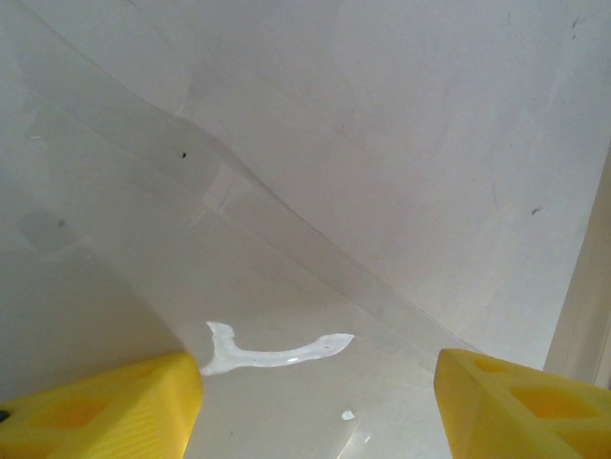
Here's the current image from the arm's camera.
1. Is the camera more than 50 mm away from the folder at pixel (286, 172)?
Yes
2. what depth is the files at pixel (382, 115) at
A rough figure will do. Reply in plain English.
The scene depth at the files at pixel (382, 115) is 94 mm.
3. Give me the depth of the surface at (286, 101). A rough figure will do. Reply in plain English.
The distance between the lens and the surface at (286, 101) is 84 mm.
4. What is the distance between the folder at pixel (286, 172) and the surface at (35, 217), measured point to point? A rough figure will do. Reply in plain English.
A string stretched from the folder at pixel (286, 172) to the surface at (35, 217) would measure 51 mm.
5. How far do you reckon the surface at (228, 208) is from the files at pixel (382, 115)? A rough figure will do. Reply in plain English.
The 3D distance between the surface at (228, 208) and the files at pixel (382, 115) comes to 45 mm.
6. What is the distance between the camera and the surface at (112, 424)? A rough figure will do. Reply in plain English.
As far as I can tell, the surface at (112, 424) is 60 mm from the camera.
